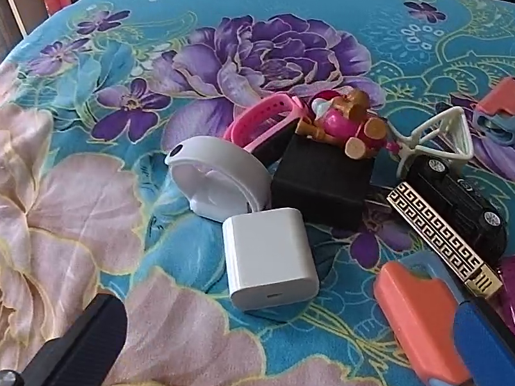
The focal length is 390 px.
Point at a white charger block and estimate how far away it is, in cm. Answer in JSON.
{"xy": [271, 269], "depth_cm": 17.9}
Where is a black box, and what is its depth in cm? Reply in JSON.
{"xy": [317, 179], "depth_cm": 21.0}
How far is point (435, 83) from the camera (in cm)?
30.6
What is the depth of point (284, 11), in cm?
38.8
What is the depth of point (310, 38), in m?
0.350
